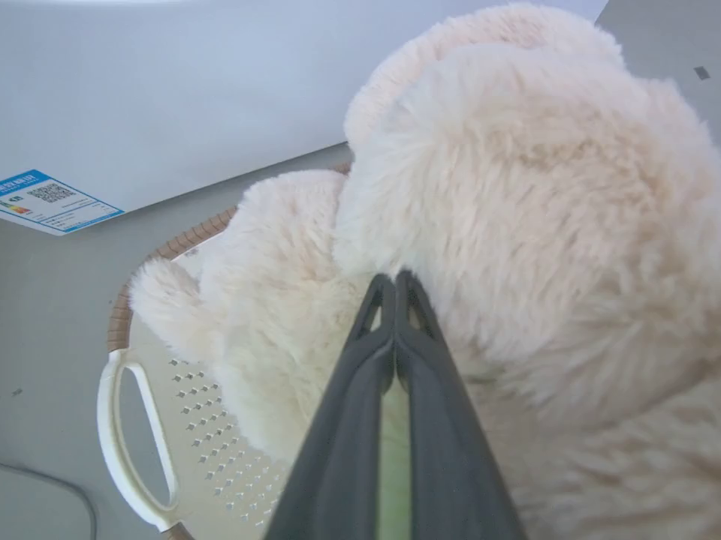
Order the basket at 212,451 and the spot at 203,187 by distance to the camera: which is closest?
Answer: basket at 212,451
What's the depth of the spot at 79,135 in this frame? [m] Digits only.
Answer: 0.316
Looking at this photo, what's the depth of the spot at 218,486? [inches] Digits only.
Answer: 10.8
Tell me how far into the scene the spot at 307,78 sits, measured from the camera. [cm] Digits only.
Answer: 31.2
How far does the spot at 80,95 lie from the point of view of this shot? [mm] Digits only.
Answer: 277
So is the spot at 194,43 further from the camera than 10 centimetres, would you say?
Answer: yes
